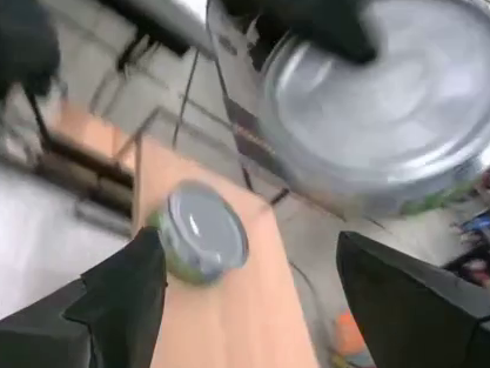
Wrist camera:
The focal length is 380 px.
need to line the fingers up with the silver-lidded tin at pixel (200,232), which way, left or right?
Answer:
Left
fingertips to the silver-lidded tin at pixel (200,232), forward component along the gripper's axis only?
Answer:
154 millimeters
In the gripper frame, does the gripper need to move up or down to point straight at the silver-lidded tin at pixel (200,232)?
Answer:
Down
